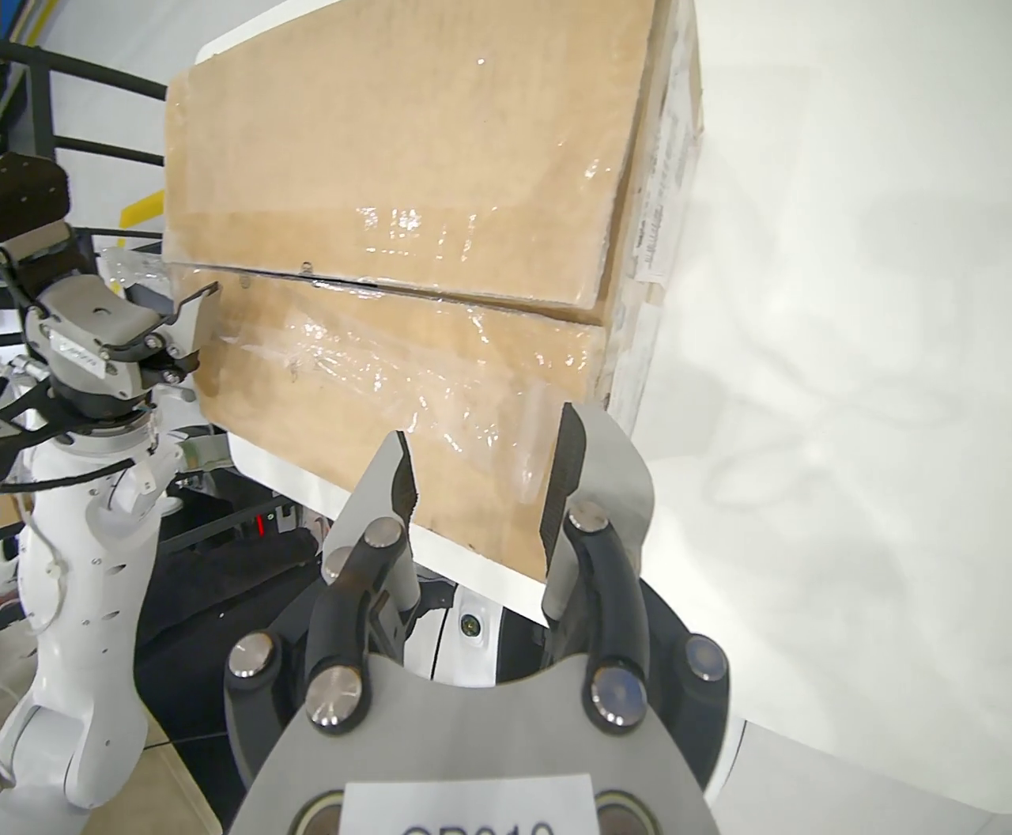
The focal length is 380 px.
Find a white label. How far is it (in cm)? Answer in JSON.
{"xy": [532, 804], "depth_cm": 5.6}
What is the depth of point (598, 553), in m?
0.078
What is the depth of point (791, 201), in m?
0.213
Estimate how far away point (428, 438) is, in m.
0.187
